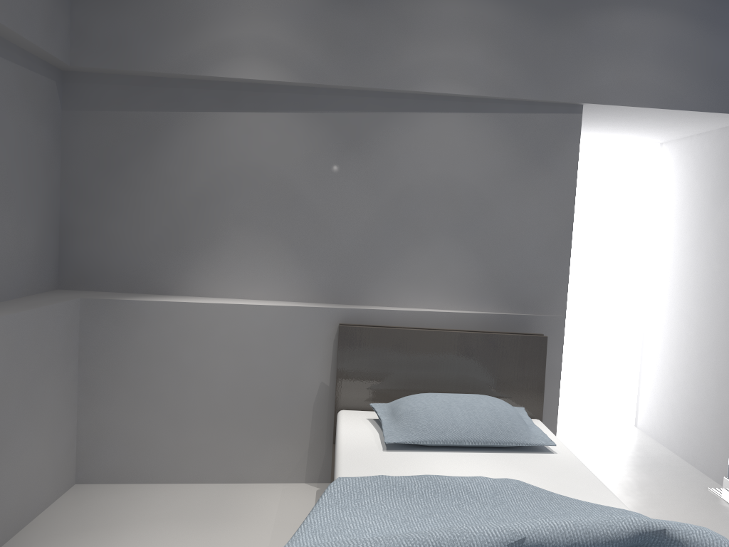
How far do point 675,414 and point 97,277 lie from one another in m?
3.53

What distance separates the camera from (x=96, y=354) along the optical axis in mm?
2996

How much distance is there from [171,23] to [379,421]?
84.5 inches

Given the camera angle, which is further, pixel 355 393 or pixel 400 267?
pixel 400 267

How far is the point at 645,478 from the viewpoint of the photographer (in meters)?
3.53

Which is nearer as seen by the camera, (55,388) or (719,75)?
(55,388)

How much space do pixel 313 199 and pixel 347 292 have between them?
0.51 m

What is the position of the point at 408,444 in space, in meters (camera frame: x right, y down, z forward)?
(0.18, 0.71, 2.60)

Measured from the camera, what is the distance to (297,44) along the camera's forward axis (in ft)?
10.2

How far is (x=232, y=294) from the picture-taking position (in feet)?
10.7

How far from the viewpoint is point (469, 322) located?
10.7ft

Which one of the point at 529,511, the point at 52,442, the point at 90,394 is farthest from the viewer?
the point at 90,394

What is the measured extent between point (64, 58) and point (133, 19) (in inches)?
14.7

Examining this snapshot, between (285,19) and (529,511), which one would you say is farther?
(285,19)

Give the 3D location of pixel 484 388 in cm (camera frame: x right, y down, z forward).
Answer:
(59, 57, 311)

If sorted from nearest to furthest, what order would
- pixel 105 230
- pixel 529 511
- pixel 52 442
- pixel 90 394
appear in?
pixel 529 511 < pixel 52 442 < pixel 90 394 < pixel 105 230

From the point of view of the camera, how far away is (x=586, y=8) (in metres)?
3.18

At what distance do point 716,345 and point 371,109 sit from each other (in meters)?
2.36

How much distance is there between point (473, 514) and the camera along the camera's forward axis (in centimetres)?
192

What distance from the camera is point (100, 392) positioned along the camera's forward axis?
3012 mm

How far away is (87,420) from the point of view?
301 cm

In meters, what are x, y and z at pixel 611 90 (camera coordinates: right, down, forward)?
(1.26, -0.94, 3.22)

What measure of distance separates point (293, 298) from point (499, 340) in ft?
3.49
